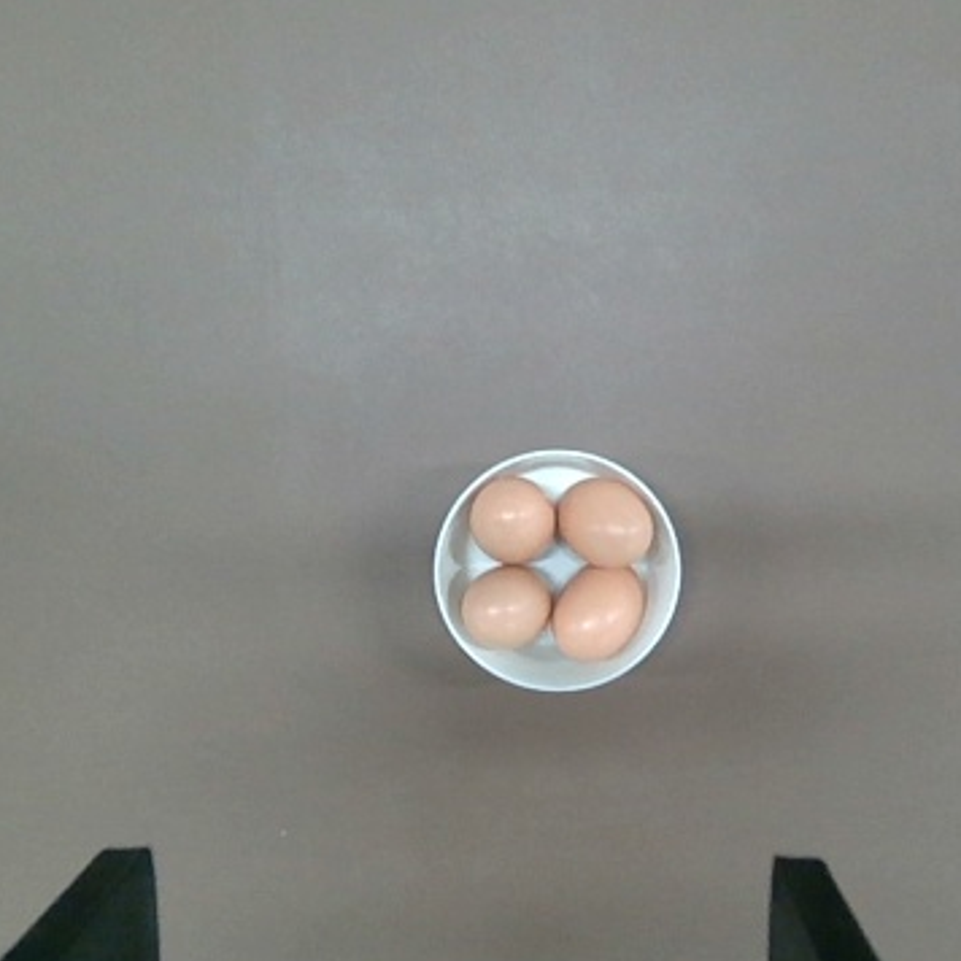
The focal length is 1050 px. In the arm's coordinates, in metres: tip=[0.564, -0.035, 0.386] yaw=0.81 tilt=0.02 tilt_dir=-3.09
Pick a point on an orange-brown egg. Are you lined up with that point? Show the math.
Orange-brown egg: pixel (508, 603)
Going straight down, the gripper lands at: (521, 548)
Gap right in the picture ~ -0.006 m
Gap up in the picture ~ -0.027 m
Picture right, in the arm's axes = (cos(yaw), sin(yaw)) = (cos(0.81), sin(0.81)) = (0.689, 0.724)
Picture up, in the arm's axes = (-sin(yaw), cos(yaw)) = (-0.724, 0.689)
Move = gap right * picture right + gap up * picture up = -0.006 * (0.689, 0.724) + (-0.027) * (-0.724, 0.689) = (0.015, -0.023) m
New position = tip + move = (0.564, -0.035) + (0.015, -0.023) = (0.579, -0.058) m
Distance to move = sqrt(0.015**2 + (-0.023)**2) = 0.027 m
Lined up (within 0.02 m)? 0.027 >= 0.02, so no
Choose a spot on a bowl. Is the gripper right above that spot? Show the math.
Bowl: pixel (538, 668)
Going straight down, the gripper lands at: (521, 548)
Gap right in the picture ~ 0.007 m
Gap up in the picture ~ -0.062 m
Picture right, in the arm's axes = (cos(yaw), sin(yaw)) = (cos(0.81), sin(0.81)) = (0.689, 0.724)
Picture up, in the arm's axes = (-sin(yaw), cos(yaw)) = (-0.724, 0.689)
Move = gap right * picture right + gap up * picture up = 0.007 * (0.689, 0.724) + (-0.062) * (-0.724, 0.689) = (0.050, -0.038) m
New position = tip + move = (0.564, -0.035) + (0.050, -0.038) = (0.614, -0.073) m
Distance to move = sqrt(0.050**2 + (-0.038)**2) = 0.063 m
Lined up (within 0.02 m)? 0.063 >= 0.02, so no
